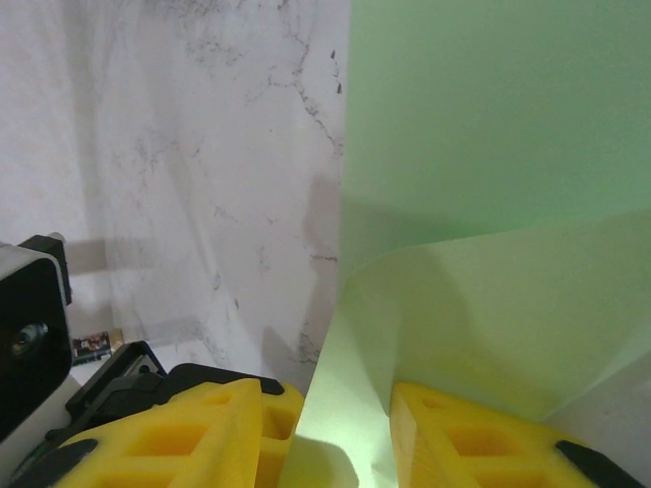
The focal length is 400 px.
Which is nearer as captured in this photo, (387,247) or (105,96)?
(387,247)

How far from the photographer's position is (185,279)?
0.26m

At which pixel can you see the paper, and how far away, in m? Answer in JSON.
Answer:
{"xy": [488, 122], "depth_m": 0.077}

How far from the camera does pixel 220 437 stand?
65 mm

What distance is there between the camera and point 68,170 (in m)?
0.62

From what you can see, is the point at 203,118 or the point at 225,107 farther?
the point at 203,118

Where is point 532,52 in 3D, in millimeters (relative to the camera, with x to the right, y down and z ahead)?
(36, -34, 69)

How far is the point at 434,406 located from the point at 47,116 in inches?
28.53

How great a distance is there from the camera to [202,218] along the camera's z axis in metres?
0.22

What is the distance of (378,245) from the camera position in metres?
0.10

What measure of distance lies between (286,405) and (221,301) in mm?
98

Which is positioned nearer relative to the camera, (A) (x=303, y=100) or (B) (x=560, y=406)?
(B) (x=560, y=406)

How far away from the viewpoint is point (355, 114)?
109 millimetres

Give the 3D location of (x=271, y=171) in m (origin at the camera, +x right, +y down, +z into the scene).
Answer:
(-0.020, -0.029, 0.151)

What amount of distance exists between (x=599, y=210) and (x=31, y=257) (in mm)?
122

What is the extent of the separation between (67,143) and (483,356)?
2.352 ft

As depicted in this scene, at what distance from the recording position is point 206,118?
20.0cm

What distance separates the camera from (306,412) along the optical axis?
10.2 centimetres
